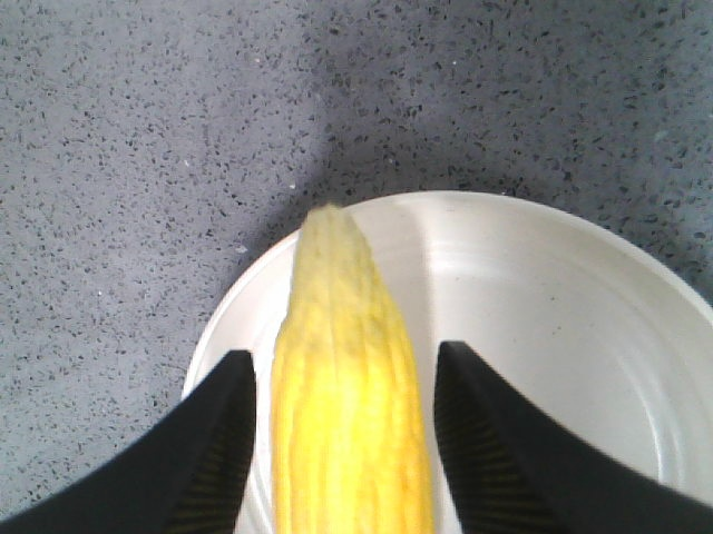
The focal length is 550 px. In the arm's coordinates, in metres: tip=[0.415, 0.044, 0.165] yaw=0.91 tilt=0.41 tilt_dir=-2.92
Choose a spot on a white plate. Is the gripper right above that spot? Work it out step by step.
White plate: at (593, 328)
Spot straight below the gripper: (354, 368)
Error right in the image ≈ 0.058 m
Error up in the image ≈ -0.002 m
Image right, in the arm's axes = (cos(yaw), sin(yaw)) = (cos(0.91), sin(0.91)) = (0.614, 0.790)
Image up, in the arm's axes = (-sin(yaw), cos(yaw)) = (-0.790, 0.614)
Move = error right × image right + error up × image up = 0.058 × (0.614, 0.790) + (-0.002) × (-0.790, 0.614) = (0.037, 0.045) m
Goal = tip + move = (0.415, 0.044) + (0.037, 0.045) = (0.452, 0.089) m
Distance to move = √(0.037² + 0.045²) = 0.058 m
Lined up (within 0.02 m)? 0.058 ≥ 0.02, so no
